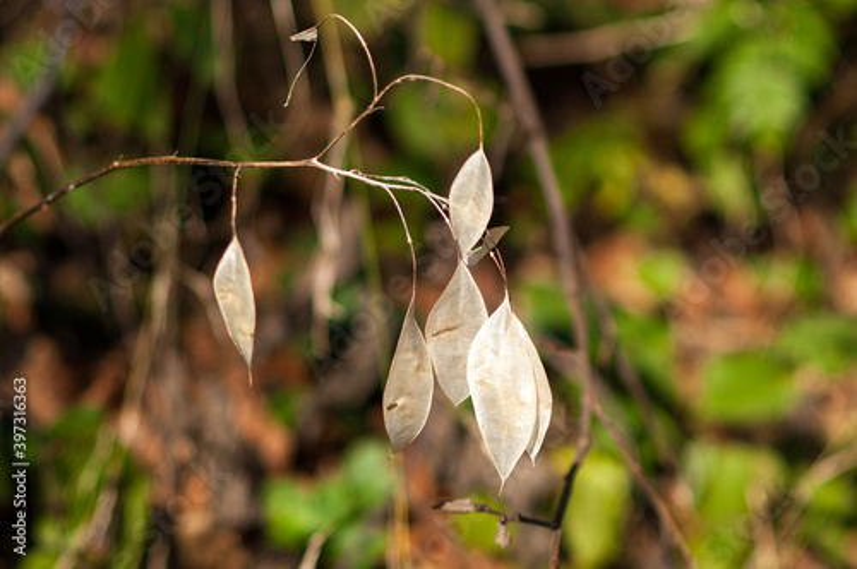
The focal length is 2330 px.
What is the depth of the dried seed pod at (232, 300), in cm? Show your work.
Edges: (226, 247), (250, 382)
Actual size: about 4.5 cm
Size in the image = sqrt((250 - 226)^2 + (382 - 247)^2) = 137 px
Depth = focal length * actual size / size in the image = 2330 * 4.5 / 137 = 76.5 cm
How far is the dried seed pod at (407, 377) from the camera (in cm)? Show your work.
Edges: (413, 301), (395, 453)
Actual size: about 5.0 cm
Size in the image = sqrt((413 - 395)^2 + (453 - 301)^2) = 153 px
Depth = focal length * actual size / size in the image = 2330 * 5.0 / 153 = 76.1 cm
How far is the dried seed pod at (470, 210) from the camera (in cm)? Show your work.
Edges: (467, 159), (466, 259)
Actual size: about 3.2 cm
Size in the image = sqrt((467 - 466)^2 + (259 - 159)^2) = 100 px
Depth = focal length * actual size / size in the image = 2330 * 3.2 / 100 = 74.6 cm
